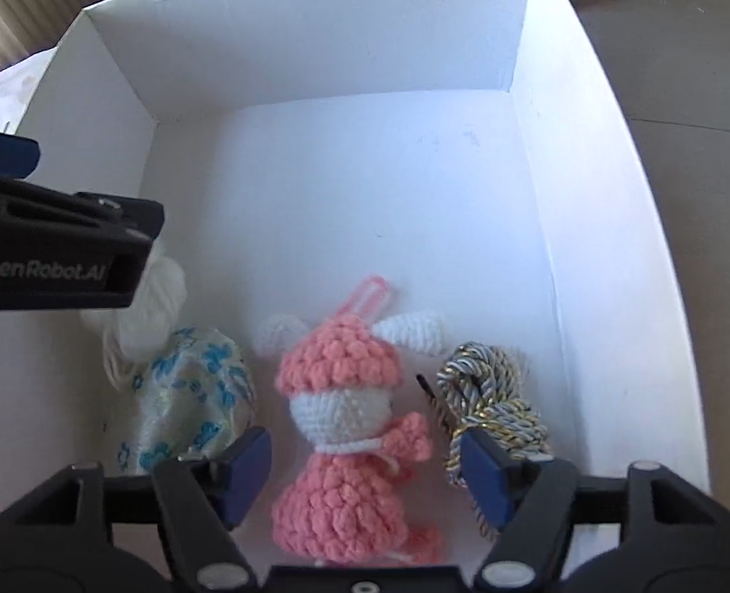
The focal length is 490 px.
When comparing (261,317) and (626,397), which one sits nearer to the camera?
(626,397)

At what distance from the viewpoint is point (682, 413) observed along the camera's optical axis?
0.12 meters

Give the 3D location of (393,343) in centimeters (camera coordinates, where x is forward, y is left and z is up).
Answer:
(20.5, -1.2, -2.0)

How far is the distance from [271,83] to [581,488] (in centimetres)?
29.9

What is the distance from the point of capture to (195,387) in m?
0.22

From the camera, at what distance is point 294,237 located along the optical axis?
0.27 m

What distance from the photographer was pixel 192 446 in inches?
8.57

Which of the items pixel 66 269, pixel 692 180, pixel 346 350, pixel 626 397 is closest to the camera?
pixel 66 269

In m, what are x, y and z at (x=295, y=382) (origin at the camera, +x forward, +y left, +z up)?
(0.195, 0.028, -0.035)

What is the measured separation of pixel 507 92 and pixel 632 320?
210 millimetres

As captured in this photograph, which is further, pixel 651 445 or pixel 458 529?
pixel 458 529

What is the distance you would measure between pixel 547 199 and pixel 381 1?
147mm

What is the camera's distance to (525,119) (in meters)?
0.27

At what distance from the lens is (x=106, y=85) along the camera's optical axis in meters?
0.25

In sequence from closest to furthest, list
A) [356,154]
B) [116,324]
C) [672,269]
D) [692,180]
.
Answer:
[672,269] → [116,324] → [356,154] → [692,180]

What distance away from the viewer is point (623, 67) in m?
0.53

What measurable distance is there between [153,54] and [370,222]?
0.18 meters

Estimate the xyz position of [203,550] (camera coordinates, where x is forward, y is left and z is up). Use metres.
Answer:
(0.059, 0.023, -0.036)

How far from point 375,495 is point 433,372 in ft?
0.20

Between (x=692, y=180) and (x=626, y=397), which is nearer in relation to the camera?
(x=626, y=397)

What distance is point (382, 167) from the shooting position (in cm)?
28.6

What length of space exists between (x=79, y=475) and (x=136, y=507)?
0.041 feet

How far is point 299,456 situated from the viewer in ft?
0.73
